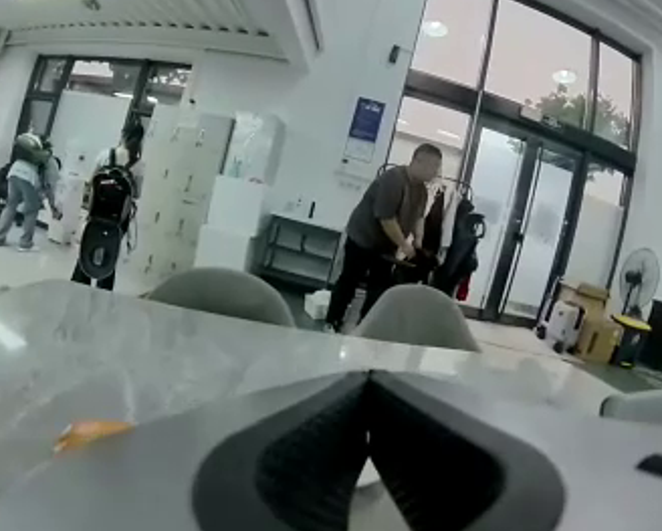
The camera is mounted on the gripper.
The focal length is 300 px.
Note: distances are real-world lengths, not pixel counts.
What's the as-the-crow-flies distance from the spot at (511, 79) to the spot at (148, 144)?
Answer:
Taking depth into account, the spot at (511, 79) and the spot at (148, 144) are 430 centimetres apart.
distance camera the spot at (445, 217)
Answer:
Along the camera's viewing axis, the spot at (445, 217) is 286 centimetres out.
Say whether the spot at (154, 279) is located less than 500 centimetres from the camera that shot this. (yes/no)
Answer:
Yes
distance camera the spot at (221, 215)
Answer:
The range from the camera to the spot at (221, 215) is 272 centimetres.
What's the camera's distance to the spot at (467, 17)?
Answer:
Seen from the camera, the spot at (467, 17) lies at a depth of 286 centimetres.
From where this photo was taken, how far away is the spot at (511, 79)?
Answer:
The distance from the camera to the spot at (511, 79) comes out to 298 centimetres.
